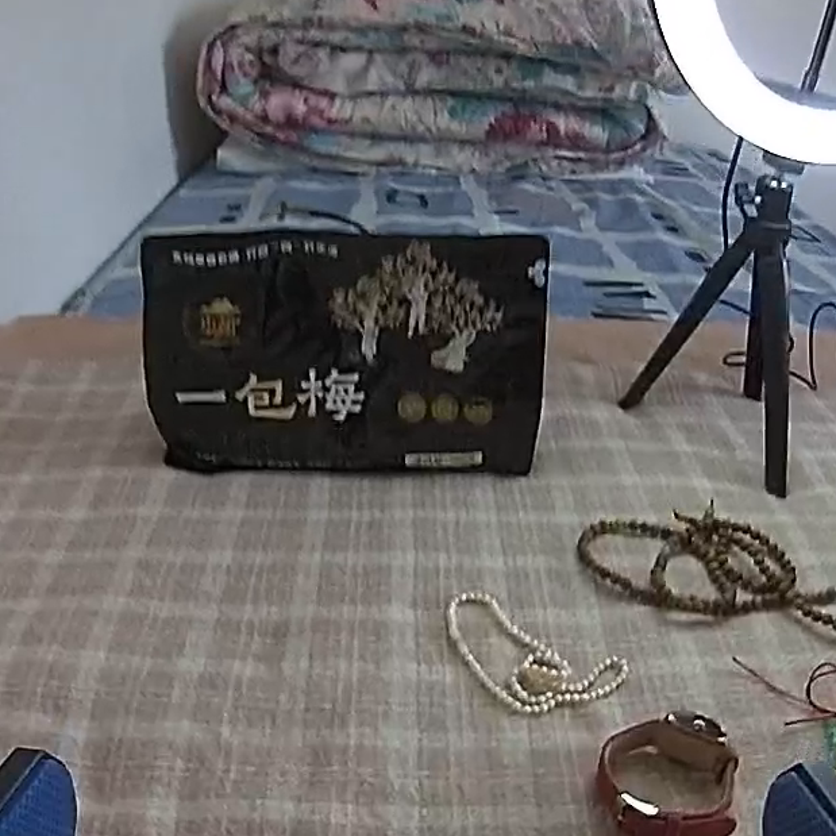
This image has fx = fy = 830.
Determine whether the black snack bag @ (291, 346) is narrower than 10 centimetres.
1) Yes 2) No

2)

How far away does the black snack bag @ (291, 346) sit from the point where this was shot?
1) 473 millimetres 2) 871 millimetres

1)

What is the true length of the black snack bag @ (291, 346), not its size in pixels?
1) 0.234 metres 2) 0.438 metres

1)

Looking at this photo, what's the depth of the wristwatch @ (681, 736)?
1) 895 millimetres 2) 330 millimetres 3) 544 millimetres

2)

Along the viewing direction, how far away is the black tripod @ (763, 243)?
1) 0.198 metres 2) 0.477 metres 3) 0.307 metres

2)

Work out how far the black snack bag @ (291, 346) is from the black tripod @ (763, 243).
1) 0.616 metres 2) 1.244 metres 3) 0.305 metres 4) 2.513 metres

3)

